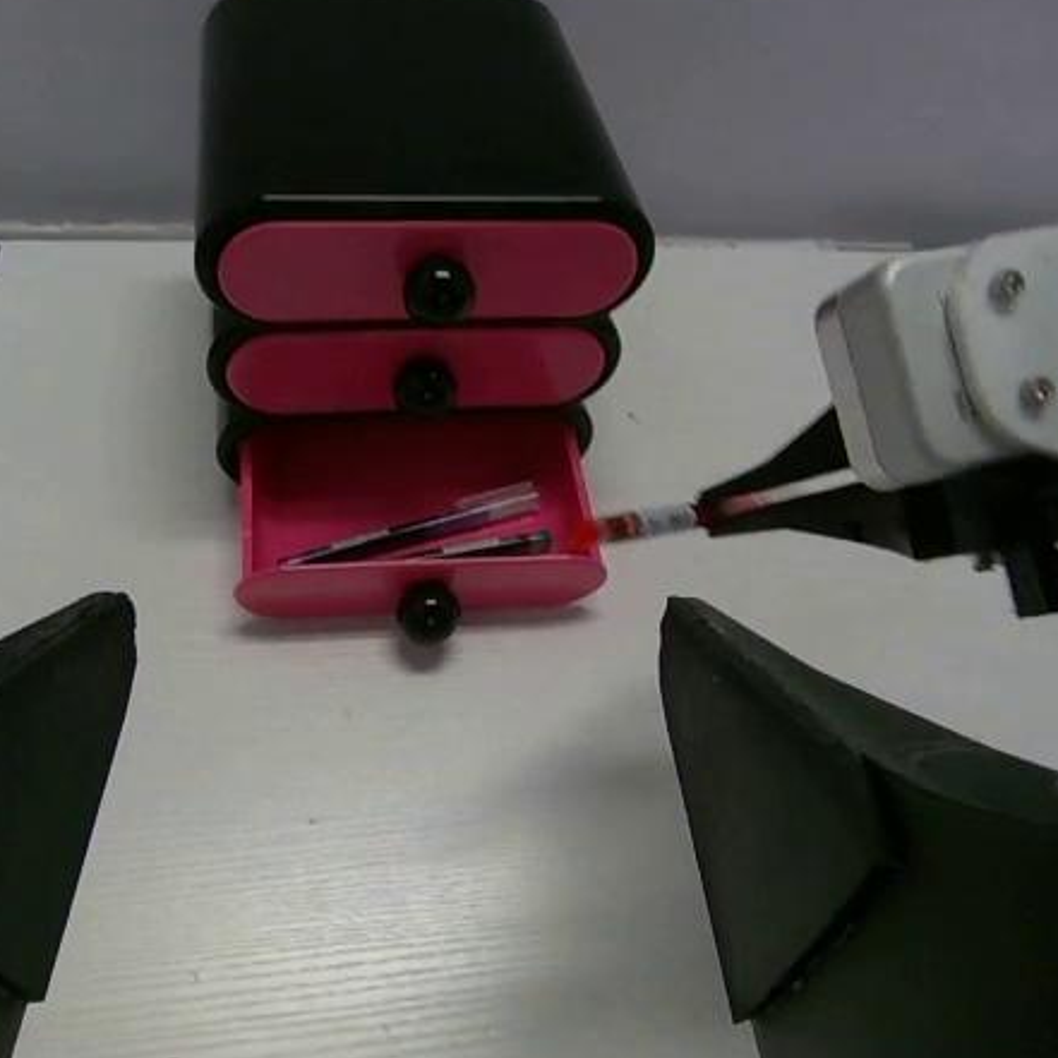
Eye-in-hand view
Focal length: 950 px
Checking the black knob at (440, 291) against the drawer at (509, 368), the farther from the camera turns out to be the drawer.
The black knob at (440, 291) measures 2.8 cm across.
